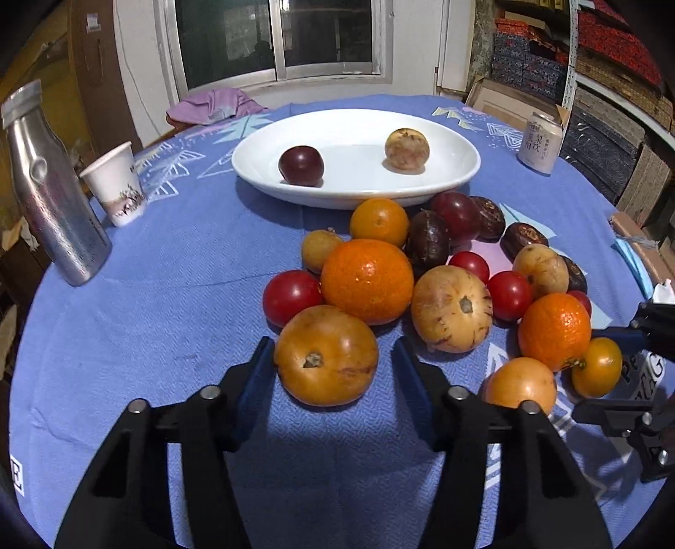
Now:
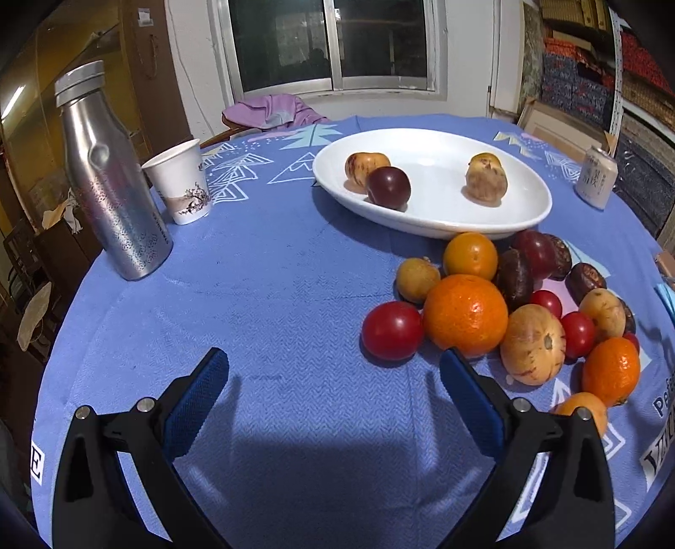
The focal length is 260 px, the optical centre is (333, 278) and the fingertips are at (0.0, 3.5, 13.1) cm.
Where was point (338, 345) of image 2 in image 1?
[246, 321]
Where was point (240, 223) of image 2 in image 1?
[170, 218]
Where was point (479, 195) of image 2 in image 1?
[398, 164]
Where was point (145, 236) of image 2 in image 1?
[84, 241]
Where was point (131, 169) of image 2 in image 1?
[68, 178]
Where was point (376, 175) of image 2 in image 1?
[287, 156]
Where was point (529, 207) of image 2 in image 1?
[454, 170]
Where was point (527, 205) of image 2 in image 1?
[451, 169]
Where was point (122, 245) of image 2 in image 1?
[64, 252]
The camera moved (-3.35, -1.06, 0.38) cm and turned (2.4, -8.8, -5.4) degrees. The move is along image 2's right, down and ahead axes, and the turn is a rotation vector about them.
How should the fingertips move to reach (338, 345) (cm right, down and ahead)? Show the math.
Same point in image 1: (246, 321)
Lens distortion: too large to triangulate
Depth by eye ~ 14.6 cm
Right of the camera = (x - centre x) * depth / focal length = (338 - 333) * 14.6 / 260 = 0.3 cm
Down from the camera = (y - centre y) * depth / focal length = (345 - 278) * 14.6 / 260 = 3.8 cm
From the fingertips = (right, down, depth) - fingertips = (0.3, 3.8, 14.6) - (0.0, 3.5, 13.1) = (0.3, 0.3, 1.5) cm
Between the fingers? maybe
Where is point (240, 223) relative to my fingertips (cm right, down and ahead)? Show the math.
Same point in image 1: (170, 218)
Lens distortion: too large to triangulate
Depth by eye ~ 24.5 cm
Right of the camera ~ -9.3 cm
Down from the camera ~ -5.5 cm
From the fingertips = (right, down, depth) - fingertips = (-9.3, -5.5, 24.5) - (0.0, 3.5, 13.1) = (-9.3, -9.0, 11.4) cm
Between the fingers? no
